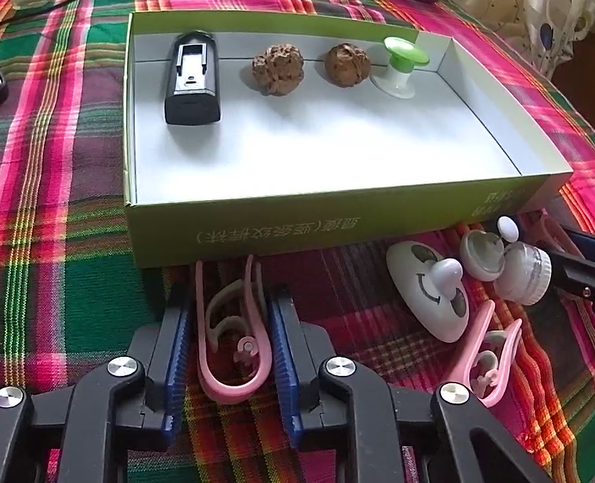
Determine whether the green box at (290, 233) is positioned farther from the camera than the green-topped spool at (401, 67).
no
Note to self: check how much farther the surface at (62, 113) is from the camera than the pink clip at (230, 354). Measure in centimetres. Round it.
4
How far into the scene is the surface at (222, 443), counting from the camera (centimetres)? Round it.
11
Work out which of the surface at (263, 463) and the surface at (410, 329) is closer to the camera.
surface at (263, 463)
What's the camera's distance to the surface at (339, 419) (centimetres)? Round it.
7
